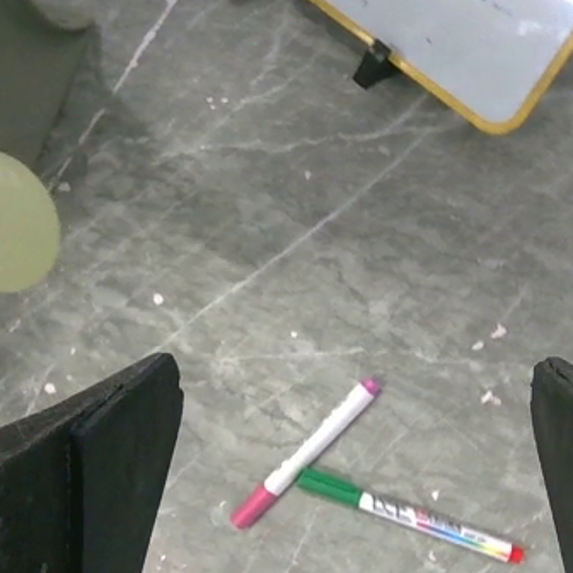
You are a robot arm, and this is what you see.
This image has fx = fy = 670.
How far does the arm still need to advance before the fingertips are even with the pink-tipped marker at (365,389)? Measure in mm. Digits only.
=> 133
